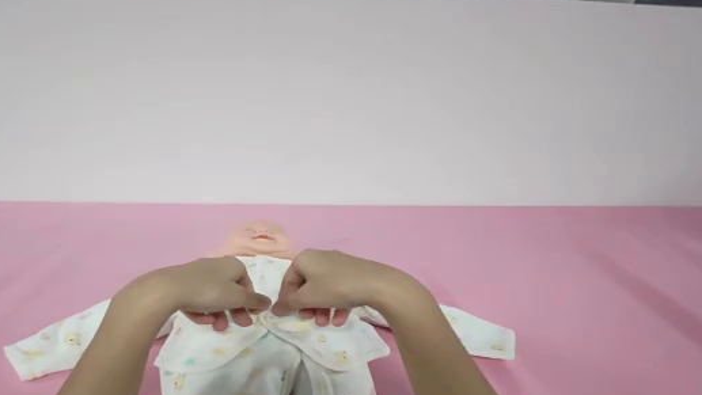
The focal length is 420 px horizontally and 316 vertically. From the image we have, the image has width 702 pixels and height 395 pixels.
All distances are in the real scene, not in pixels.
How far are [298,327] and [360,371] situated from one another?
70 mm

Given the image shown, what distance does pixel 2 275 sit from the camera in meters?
0.495

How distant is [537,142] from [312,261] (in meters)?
0.683

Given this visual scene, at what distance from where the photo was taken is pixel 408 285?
265 mm

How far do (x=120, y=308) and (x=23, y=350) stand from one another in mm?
223

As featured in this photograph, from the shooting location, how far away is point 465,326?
0.485 m

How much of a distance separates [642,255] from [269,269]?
2.491 feet

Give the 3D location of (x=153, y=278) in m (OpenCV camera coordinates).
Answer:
(-0.126, 0.067, 0.246)

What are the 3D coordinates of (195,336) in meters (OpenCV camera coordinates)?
(-0.130, 0.153, 0.319)

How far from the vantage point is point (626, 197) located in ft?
3.137

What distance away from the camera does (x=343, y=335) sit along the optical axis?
0.353 metres

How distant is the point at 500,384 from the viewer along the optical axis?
0.403m

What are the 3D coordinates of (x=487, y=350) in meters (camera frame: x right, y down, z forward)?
(0.141, 0.213, 0.445)

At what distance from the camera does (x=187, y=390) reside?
274 mm

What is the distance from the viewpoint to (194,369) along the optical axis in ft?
0.957

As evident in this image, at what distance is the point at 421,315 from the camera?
0.248 m

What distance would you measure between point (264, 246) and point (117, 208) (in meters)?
0.434
